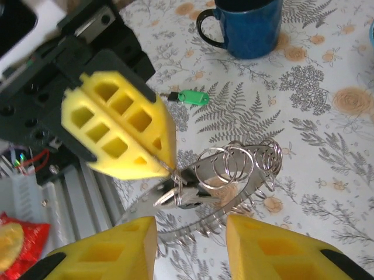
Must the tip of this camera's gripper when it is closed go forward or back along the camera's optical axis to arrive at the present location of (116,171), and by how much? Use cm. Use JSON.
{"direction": "forward", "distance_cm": 2.3}

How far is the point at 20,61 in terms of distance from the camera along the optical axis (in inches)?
5.28

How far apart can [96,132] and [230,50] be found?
291 millimetres

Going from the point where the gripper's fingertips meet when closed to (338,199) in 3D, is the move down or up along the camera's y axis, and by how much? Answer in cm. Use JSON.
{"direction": "down", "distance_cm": 2.5}

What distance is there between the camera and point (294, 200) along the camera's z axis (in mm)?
241

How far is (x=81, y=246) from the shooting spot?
6.8cm

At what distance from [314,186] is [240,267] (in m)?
0.207

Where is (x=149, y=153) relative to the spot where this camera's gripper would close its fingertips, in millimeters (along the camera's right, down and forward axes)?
(-21, -29, 22)

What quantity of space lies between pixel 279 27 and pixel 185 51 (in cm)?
15.7

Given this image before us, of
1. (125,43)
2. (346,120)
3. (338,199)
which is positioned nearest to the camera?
(125,43)

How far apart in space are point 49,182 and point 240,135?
0.293 meters

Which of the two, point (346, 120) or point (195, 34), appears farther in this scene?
point (195, 34)

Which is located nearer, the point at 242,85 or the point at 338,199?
the point at 338,199

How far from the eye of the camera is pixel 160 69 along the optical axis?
39.9 cm

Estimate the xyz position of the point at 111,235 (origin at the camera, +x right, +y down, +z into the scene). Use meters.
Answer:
(-0.025, 0.031, 0.074)

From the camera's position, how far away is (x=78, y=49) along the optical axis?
0.401 ft

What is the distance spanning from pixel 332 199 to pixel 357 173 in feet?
0.128

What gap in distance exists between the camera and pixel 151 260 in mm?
85

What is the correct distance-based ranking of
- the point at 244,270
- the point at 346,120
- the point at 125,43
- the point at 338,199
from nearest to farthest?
the point at 244,270 → the point at 125,43 → the point at 338,199 → the point at 346,120

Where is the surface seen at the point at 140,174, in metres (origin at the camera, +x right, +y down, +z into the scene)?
(-0.025, 0.018, 0.117)

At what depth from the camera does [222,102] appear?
1.075 feet

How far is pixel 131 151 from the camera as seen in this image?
11.4 centimetres

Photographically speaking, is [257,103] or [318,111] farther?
[257,103]

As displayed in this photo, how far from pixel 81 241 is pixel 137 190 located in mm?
235

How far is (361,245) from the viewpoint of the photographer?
0.680 feet

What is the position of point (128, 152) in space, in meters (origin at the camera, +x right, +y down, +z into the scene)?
(-0.030, 0.006, 0.115)

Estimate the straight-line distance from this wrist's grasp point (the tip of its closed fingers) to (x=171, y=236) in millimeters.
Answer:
181
